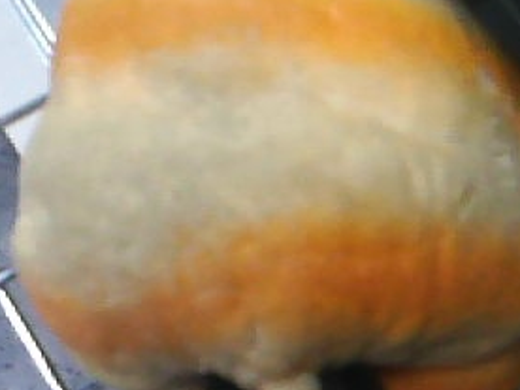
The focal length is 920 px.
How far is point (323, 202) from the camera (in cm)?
10.6
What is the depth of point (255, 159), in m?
0.111
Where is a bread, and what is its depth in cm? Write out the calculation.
Pixel: (292, 117)
Opposite edges: (15, 257), (472, 17)
Span in pixels = √((472 − 15)² + (257 − 17)²) = 516 px
Physical span ≈ 7.0 cm
Distance from the camera = focal length × physical span ÷ span in pixels = 920 × 7.0 ÷ 516 = 12.5 cm
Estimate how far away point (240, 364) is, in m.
0.106
